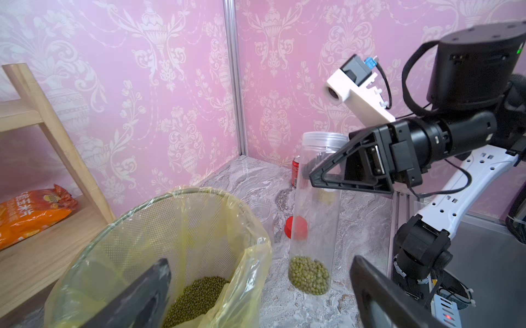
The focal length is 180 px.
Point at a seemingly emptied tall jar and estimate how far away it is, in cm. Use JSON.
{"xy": [316, 206], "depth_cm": 22.0}
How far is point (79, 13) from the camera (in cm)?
43.3
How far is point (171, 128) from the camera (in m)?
0.686
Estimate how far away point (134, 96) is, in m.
0.563
